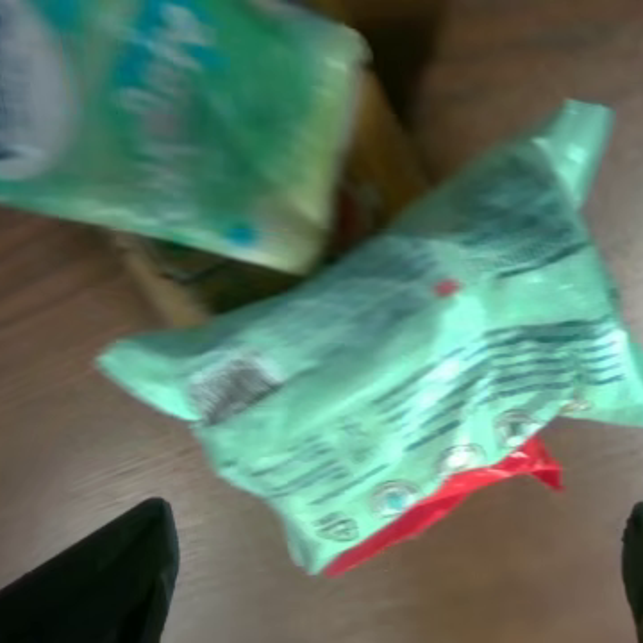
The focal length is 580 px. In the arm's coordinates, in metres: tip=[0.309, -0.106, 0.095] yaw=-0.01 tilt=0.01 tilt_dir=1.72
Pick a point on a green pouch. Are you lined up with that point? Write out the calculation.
Green pouch: pixel (438, 358)
Where the gripper would land: (397, 426)
Error right in the image ≈ 0.009 m
Error up in the image ≈ 0.015 m
Image right, in the arm's axes = (cos(yaw), sin(yaw)) = (cos(-0.01), sin(-0.01)) = (1.000, -0.010)
Image up, in the arm's axes = (-sin(yaw), cos(yaw)) = (0.010, 1.000)
Move = error right · image right + error up · image up = 0.009 · (1.000, -0.010) + 0.015 · (0.010, 1.000) = (0.009, 0.015) m
Goal = tip + move = (0.309, -0.106) + (0.009, 0.015) = (0.318, -0.091) m
Distance to move = √(0.009² + 0.015²) = 0.017 m
Lined up (within 0.02 m)? 0.017 < 0.02, so yes
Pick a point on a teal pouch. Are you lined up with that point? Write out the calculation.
Teal pouch: pixel (152, 108)
Where the gripper would land: (397, 426)
Error right in the image ≈ -0.046 m
Error up in the image ≈ 0.063 m
Image right, in the arm's axes = (cos(yaw), sin(yaw)) = (cos(-0.01), sin(-0.01)) = (1.000, -0.010)
Image up, in the arm's axes = (-sin(yaw), cos(yaw)) = (0.010, 1.000)
Move = error right · image right + error up · image up = -0.046 · (1.000, -0.010) + 0.063 · (0.010, 1.000) = (-0.045, 0.063) m
Goal = tip + move = (0.309, -0.106) + (-0.045, 0.063) = (0.264, -0.043) m
Distance to move = √((-0.045)² + 0.063²) = 0.077 m
Lined up (within 0.02 m)? 0.077 ≥ 0.02, so no
